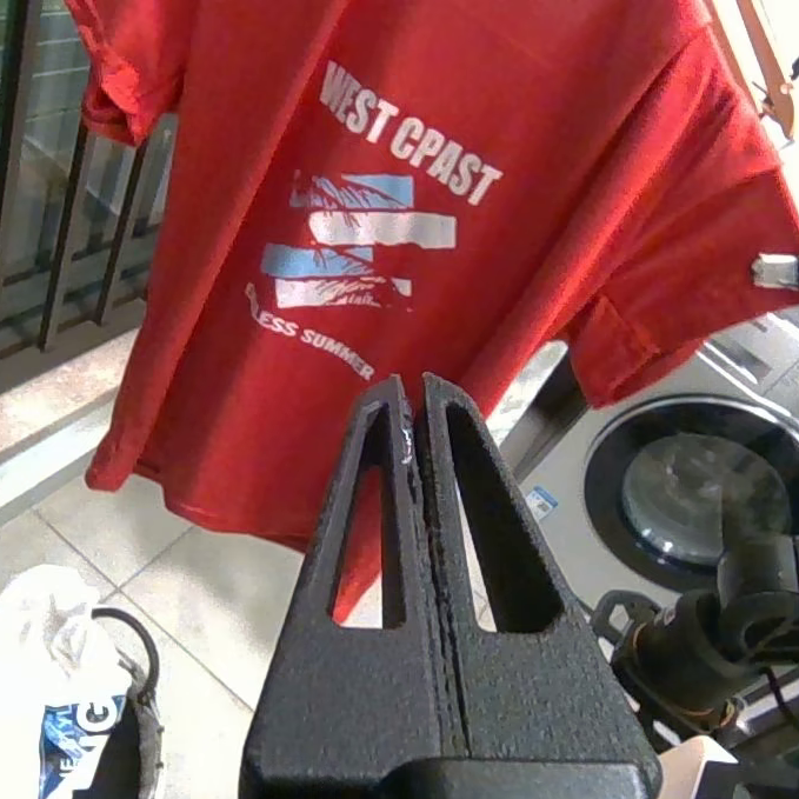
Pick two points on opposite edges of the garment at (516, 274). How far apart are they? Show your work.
Actual size: about 43.1 cm
Opposite edges: (152, 274), (748, 274)
Size in the image = 748 - 152 = 596 px
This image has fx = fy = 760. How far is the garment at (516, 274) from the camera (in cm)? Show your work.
Distance from the camera = focal length * actual size / size in the image = 760 * 43.1 / 596 = 55.0 cm
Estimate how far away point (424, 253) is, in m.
0.542
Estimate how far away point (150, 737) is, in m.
0.955
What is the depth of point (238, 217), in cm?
56.0
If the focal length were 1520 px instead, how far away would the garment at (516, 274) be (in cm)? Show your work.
Distance from the camera = focal length * actual size / size in the image = 1520 * 43.1 / 596 = 109.9 cm
